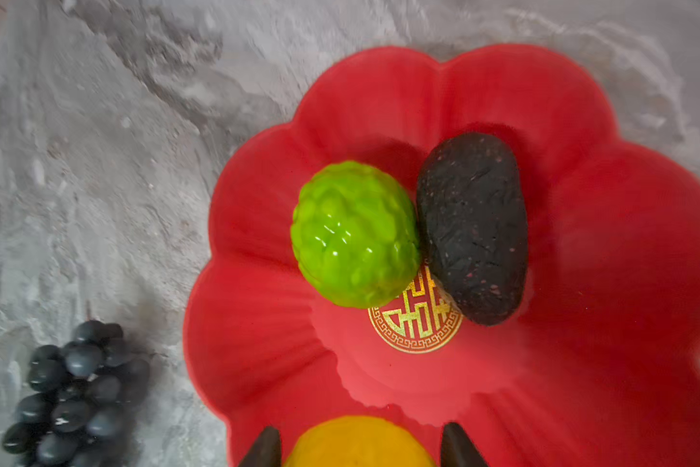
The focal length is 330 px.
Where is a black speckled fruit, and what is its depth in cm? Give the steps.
Location: (472, 224)
Opposite edges: (421, 239), (526, 221)
Size in pixels = sqrt((526 - 421)**2 + (239 - 221)**2) = 107 px
Actual size ~ 4.8 cm
Distance from the camera = focal length * actual size / size in pixels = 330 * 4.8 / 107 = 14.8 cm
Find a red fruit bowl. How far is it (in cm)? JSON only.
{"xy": [576, 391], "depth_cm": 15.8}
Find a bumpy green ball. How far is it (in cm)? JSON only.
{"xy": [354, 228], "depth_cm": 14.6}
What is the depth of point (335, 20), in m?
0.250
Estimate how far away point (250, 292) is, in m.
0.203
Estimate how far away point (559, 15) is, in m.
0.204
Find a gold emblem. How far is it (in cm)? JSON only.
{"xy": [418, 320], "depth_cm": 20.0}
